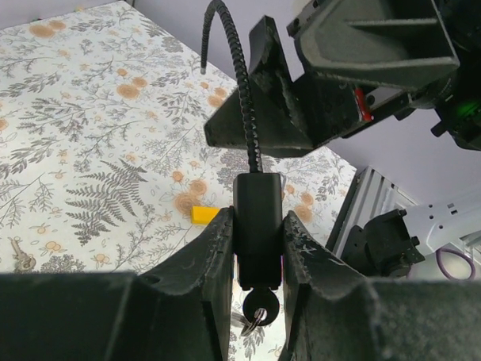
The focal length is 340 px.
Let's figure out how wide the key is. Roughly 13 mm.
